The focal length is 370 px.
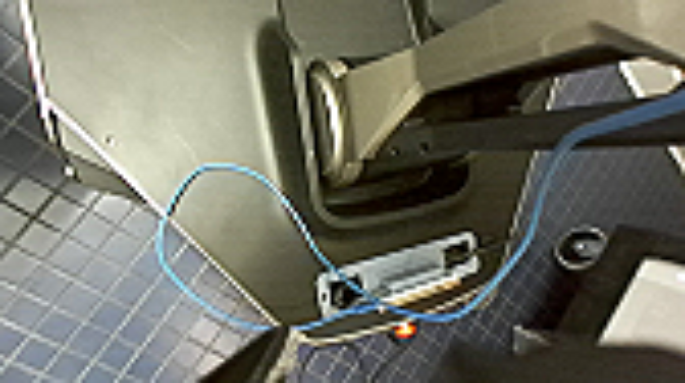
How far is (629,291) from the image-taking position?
814 millimetres

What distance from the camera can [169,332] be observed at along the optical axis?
2.181 feet

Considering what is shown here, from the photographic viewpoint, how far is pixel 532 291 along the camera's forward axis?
1040 mm

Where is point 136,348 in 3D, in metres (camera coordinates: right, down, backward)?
(-0.356, 0.261, -0.646)

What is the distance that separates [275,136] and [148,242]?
0.39 meters

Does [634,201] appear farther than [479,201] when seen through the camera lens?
Yes

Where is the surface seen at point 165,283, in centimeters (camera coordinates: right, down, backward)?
(-30.7, 14.6, -65.2)

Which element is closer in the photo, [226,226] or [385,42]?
[226,226]

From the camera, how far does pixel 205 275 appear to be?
678mm

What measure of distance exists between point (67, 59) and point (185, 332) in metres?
0.51

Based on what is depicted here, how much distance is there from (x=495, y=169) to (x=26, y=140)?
0.69m

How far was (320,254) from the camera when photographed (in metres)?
0.37

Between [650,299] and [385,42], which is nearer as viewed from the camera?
[385,42]

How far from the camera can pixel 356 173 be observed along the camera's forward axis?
0.35 m

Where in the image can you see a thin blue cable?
(222,169)

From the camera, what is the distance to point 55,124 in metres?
0.32

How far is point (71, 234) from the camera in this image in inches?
23.28

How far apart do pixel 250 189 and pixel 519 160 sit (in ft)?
1.22
